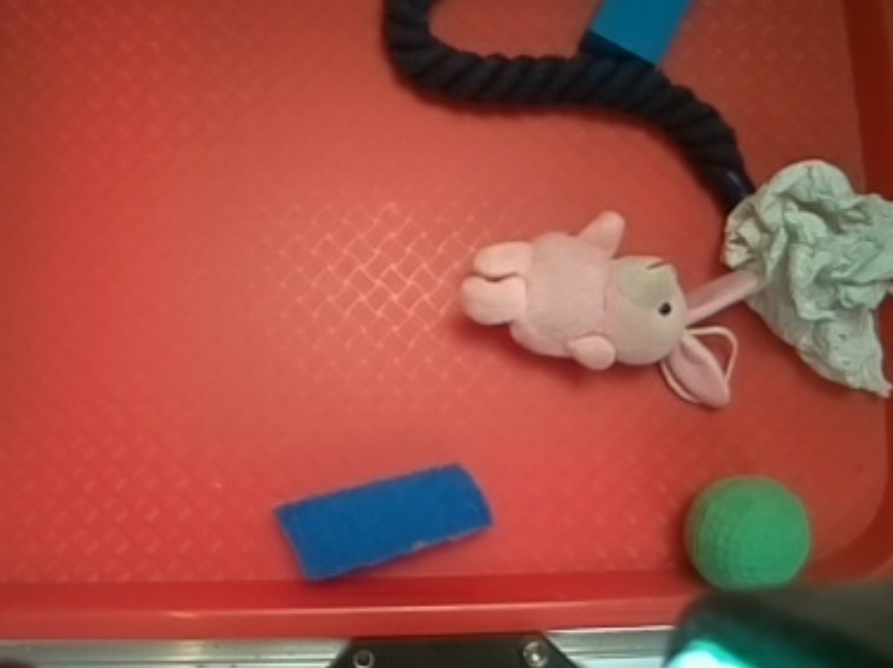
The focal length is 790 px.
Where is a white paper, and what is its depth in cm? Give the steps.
Position in the image: (827, 261)
Edge pixels: (799, 356), (837, 165)
Span in the image = √((837 − 799)² + (356 − 165)²) = 195 px
True span ≈ 6.8 cm
Depth = focal length × true span ÷ span in the image = 790 × 6.8 ÷ 195 = 27.5 cm
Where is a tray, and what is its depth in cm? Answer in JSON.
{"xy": [140, 280], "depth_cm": 28.5}
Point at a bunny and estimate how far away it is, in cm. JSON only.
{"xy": [579, 299], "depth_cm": 26.2}
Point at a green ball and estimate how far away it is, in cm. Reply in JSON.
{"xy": [749, 529], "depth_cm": 25.1}
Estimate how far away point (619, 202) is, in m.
0.29
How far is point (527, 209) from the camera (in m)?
0.29
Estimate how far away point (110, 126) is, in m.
0.29
